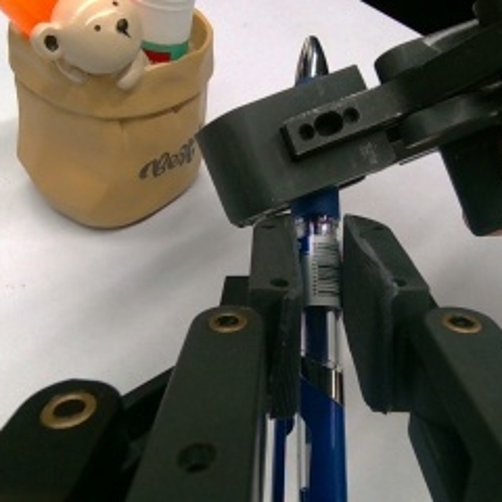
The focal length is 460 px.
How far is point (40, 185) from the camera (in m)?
0.194
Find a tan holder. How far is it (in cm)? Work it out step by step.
Location: (109, 151)
Opposite edges: (19, 130), (203, 115)
Apparent size = √((203 − 19)² + (130 − 115)²) = 185 px
True size ≈ 7.5 cm
Depth = focal length × true size ÷ apparent size = 460 × 7.5 ÷ 185 = 18.6 cm
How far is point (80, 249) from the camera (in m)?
0.199
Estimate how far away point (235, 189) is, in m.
0.105
